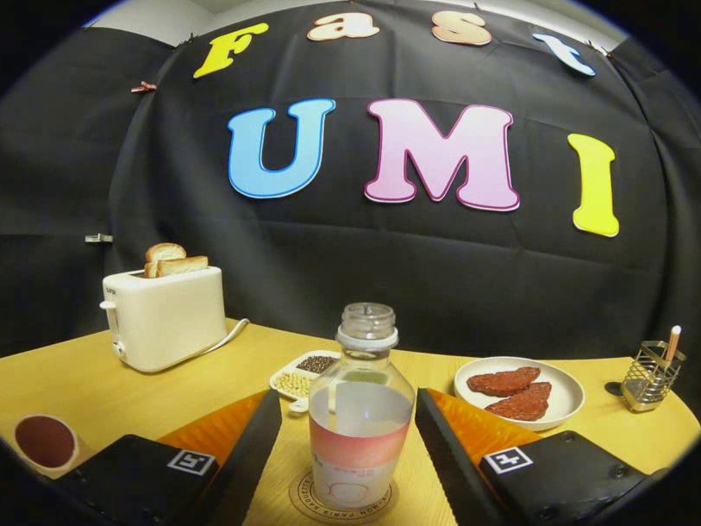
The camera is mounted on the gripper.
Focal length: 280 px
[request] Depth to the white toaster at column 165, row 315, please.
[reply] Approximately 35.7 cm
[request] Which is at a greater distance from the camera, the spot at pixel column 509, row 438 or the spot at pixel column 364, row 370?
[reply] The spot at pixel column 364, row 370
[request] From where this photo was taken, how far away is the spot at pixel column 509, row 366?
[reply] Approximately 37.9 cm
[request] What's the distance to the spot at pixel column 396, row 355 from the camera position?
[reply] Approximately 47.6 cm
